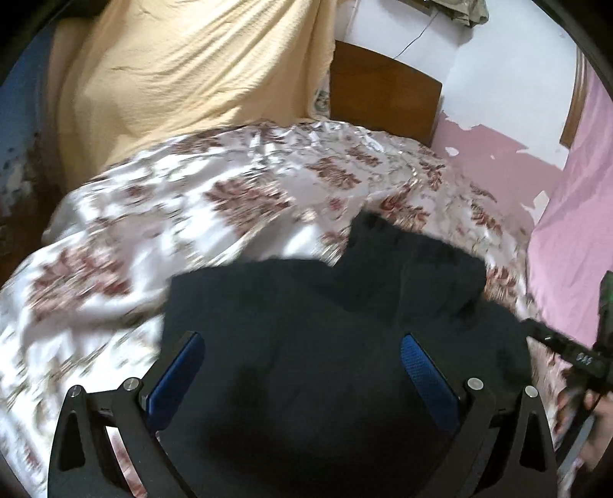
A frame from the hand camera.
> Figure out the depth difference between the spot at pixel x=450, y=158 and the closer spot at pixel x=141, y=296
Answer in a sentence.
Seen from the camera, the spot at pixel x=450, y=158 lies further off than the spot at pixel x=141, y=296 by about 89.2 cm.
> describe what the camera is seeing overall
A bed with a shiny floral cover fills most of the view, with a dark garment lying on it close to the gripper. Yellowish fabric hangs at the upper left and pink fabric hangs on the right. Part of another gripper or tool pokes in from the right edge, near someone's hand.
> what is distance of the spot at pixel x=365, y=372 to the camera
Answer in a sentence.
The camera depth at the spot at pixel x=365, y=372 is 18.7 cm.
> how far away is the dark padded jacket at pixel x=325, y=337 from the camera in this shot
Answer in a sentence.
In camera coordinates, the dark padded jacket at pixel x=325, y=337 has a depth of 21.1 cm.
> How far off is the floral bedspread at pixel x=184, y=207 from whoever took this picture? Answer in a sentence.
The camera sees the floral bedspread at pixel x=184, y=207 at a depth of 32.8 cm.
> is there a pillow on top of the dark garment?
No, nothing's on it.
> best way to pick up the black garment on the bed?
Pinch a raised fold or an edge of the dark fabric and lift slowly so the bed cover doesn't come with it.
